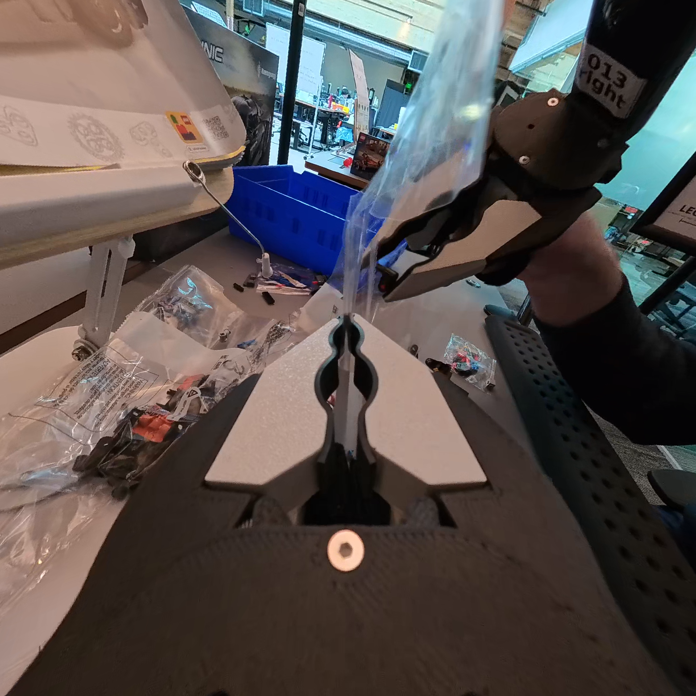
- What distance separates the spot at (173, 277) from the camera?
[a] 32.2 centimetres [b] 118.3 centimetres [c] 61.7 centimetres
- a
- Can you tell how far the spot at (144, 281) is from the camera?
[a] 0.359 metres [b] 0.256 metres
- a
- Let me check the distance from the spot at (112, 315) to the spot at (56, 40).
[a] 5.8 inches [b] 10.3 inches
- a
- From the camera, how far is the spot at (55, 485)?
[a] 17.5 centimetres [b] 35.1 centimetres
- a
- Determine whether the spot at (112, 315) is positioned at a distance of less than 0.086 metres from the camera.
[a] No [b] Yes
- a
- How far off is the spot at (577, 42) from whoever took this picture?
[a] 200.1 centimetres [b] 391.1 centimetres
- b
